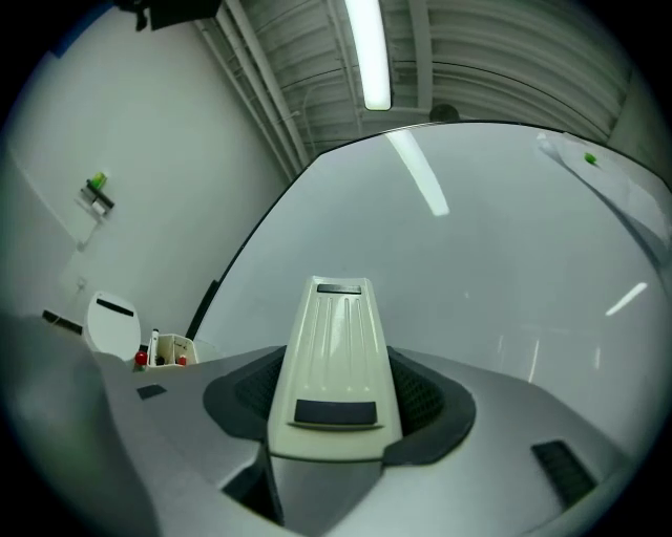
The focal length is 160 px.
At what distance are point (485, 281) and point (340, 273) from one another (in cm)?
14.5

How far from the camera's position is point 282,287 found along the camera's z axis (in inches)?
8.95

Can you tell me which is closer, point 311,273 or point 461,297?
point 461,297

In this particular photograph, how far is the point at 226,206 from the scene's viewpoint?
144.9 centimetres

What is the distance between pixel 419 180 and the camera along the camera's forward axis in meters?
0.206

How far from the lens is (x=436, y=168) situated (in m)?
0.203

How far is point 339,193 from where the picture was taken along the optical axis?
0.293 meters

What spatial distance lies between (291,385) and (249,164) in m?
2.103

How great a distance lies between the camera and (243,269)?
336 mm

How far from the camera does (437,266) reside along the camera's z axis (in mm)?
133

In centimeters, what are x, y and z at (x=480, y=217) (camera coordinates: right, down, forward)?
(15.2, -5.4, 13.2)

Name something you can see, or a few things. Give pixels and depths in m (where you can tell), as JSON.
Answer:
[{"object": "whiteboard", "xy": [482, 262], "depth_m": 0.112}, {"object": "eraser", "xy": [100, 208]}]

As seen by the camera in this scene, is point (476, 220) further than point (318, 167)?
No

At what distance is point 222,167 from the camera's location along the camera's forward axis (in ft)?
4.044

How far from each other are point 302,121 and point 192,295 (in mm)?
2212

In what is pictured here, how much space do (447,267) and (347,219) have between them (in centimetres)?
15.7

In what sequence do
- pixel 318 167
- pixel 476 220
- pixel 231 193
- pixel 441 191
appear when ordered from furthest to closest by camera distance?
pixel 231 193 > pixel 318 167 > pixel 441 191 > pixel 476 220

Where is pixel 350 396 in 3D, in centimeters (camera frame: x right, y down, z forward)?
(0.6, 6.0, 6.2)
